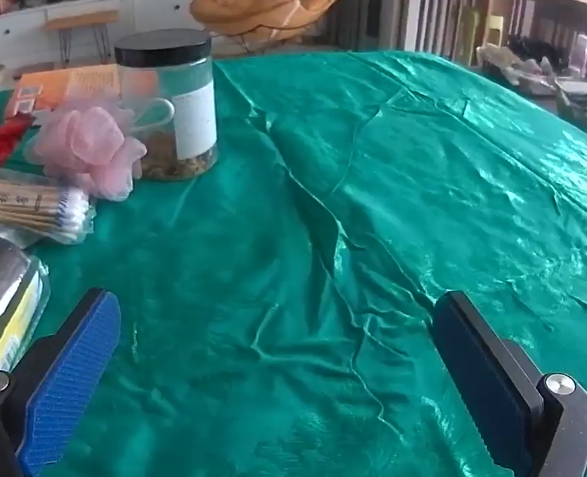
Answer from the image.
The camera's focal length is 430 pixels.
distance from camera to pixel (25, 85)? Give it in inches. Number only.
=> 18.7
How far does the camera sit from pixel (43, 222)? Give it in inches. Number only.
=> 10.2
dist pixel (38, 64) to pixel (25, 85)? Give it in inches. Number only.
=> 92.5
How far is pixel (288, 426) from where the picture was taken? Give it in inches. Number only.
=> 7.6
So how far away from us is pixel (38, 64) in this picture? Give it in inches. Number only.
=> 88.3
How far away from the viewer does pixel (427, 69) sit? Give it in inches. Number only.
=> 26.4
